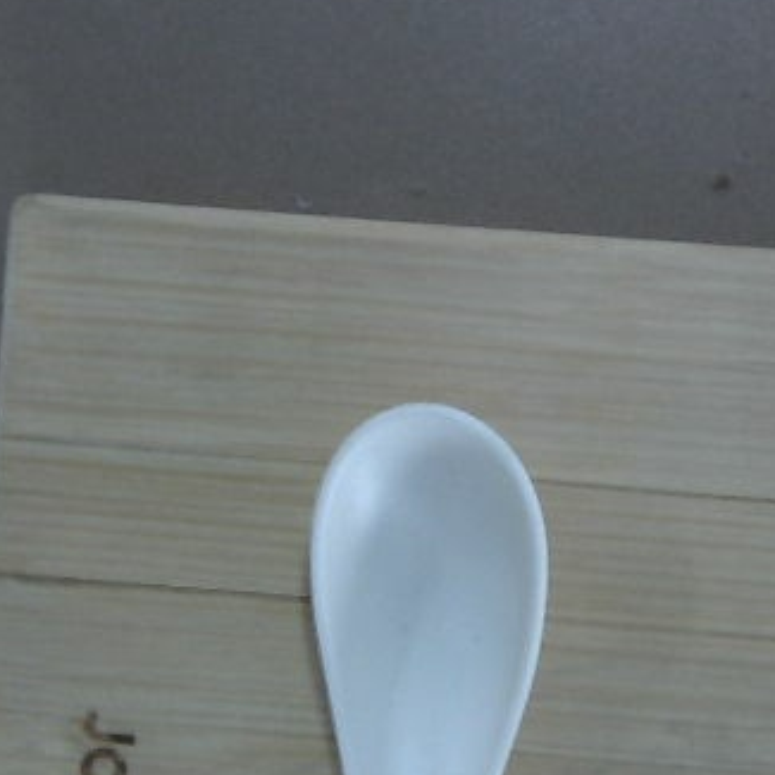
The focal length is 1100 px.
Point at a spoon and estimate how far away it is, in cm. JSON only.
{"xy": [428, 559], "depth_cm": 17.6}
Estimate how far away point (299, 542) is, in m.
0.181
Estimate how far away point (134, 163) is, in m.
0.199
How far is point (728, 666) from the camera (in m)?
0.181
